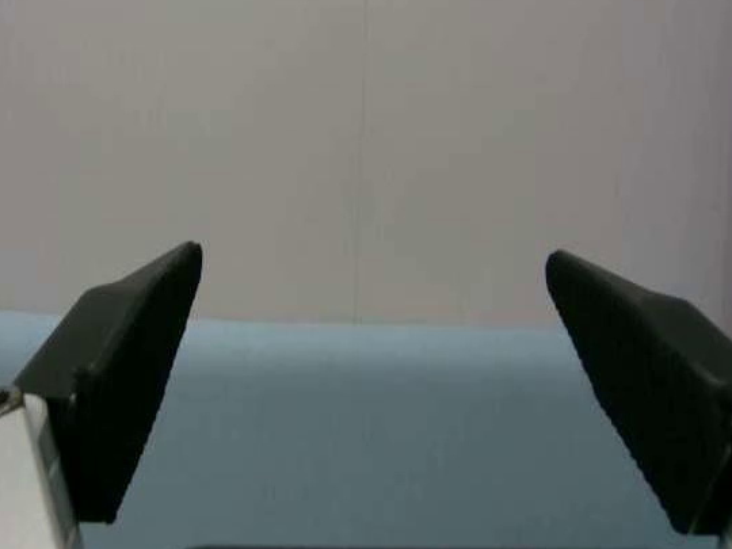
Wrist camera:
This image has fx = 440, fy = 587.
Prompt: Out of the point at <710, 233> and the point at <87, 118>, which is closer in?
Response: The point at <87, 118>.

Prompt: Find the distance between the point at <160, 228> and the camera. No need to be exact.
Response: About 57 cm.

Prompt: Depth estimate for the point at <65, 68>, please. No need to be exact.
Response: About 55 cm.

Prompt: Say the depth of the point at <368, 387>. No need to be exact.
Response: About 60 cm.

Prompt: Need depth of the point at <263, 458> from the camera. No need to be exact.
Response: About 57 cm.

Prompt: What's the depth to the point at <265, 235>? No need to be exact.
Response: About 61 cm.

